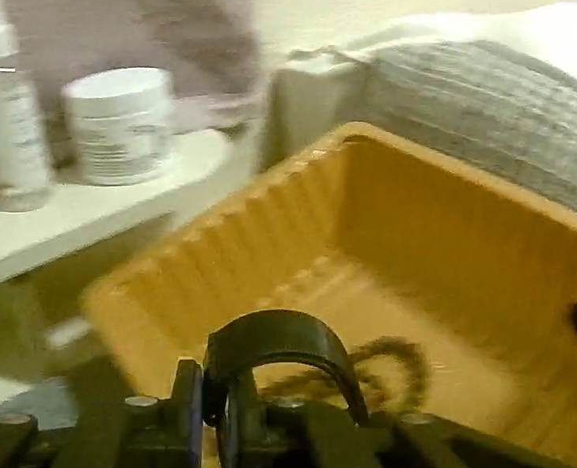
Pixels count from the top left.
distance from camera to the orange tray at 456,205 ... 314 millimeters
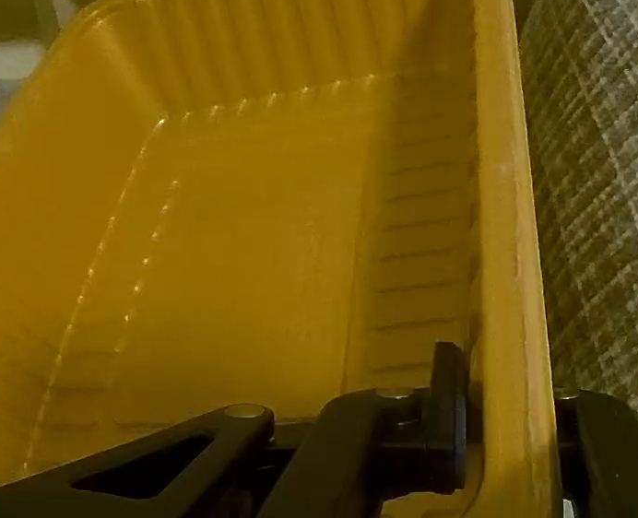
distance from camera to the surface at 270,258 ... 225 millimeters
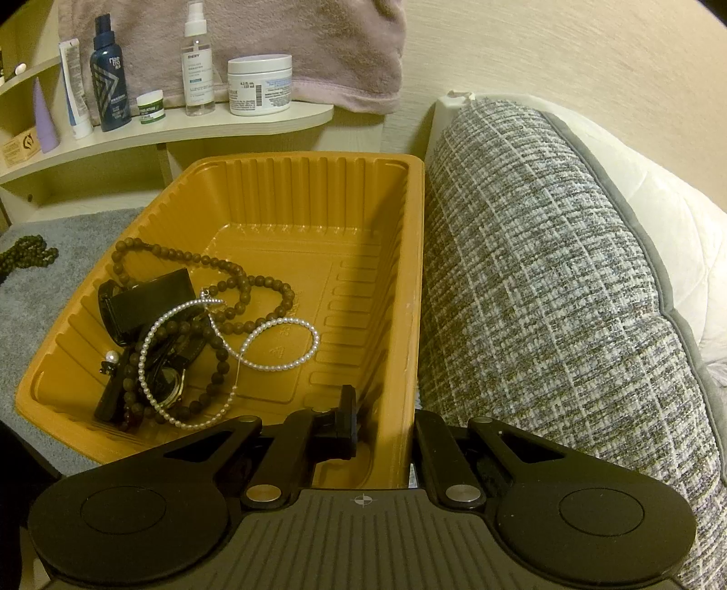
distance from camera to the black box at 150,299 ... 168 millimeters
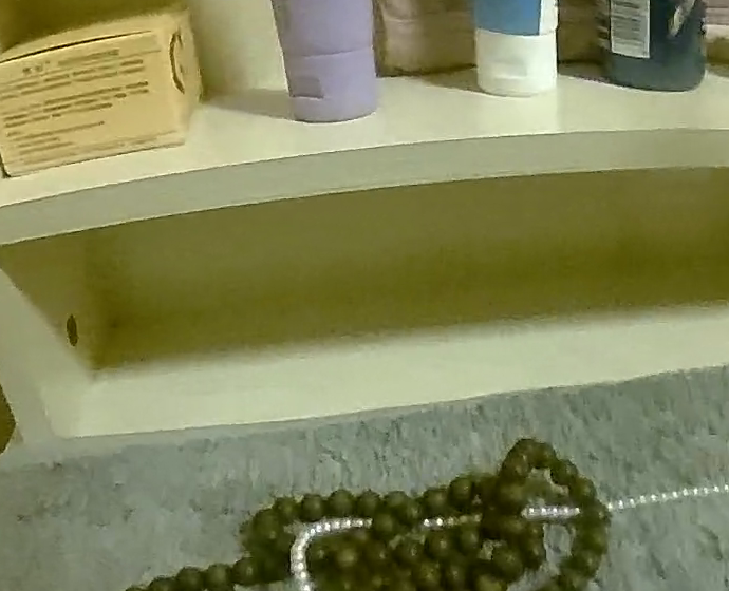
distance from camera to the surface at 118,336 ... 321 millimeters
